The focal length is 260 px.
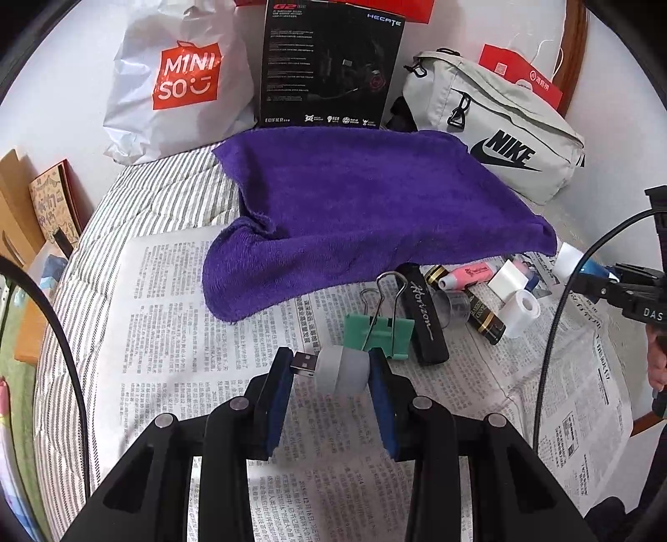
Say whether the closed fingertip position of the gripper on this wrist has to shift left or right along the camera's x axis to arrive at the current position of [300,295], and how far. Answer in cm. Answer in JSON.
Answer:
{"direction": "left", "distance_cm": 2.0}

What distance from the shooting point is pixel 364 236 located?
16.3cm

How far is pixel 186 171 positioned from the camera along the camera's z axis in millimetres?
263

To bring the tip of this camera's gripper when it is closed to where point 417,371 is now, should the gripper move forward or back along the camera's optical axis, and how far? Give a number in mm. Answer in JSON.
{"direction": "forward", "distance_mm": 19}

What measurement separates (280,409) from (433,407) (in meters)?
0.05

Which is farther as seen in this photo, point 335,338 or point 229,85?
point 229,85

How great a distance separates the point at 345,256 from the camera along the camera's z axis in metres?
0.17

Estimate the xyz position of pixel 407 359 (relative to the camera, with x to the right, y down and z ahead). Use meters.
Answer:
(0.050, 0.045, 0.154)

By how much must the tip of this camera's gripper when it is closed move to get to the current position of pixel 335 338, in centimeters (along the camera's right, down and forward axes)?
(0.4, -0.4, 2.9)

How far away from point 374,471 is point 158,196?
1.041ft

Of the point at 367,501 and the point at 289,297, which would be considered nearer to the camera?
the point at 367,501

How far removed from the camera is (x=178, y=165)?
0.885ft

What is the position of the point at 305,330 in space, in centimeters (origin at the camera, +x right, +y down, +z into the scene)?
(-1.5, 2.6, 16.0)

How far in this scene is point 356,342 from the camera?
0.493ft

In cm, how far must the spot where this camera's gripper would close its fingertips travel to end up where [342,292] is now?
6.1

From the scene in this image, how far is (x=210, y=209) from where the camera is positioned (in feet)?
0.72

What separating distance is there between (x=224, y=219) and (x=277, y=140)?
12.8 centimetres

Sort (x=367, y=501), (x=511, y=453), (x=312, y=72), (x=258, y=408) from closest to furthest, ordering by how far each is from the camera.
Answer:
1. (x=511, y=453)
2. (x=258, y=408)
3. (x=367, y=501)
4. (x=312, y=72)

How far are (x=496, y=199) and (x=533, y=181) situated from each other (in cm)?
16.4

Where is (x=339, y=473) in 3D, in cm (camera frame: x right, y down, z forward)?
(0.5, 9.5, 10.8)

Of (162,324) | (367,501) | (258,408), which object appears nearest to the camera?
(258,408)

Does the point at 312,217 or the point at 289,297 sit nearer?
the point at 289,297

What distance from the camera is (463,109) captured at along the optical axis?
28.9 cm

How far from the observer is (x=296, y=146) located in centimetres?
27.3

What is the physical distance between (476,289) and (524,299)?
46 millimetres

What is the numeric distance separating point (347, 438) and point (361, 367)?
0.05m

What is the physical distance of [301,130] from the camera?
270mm
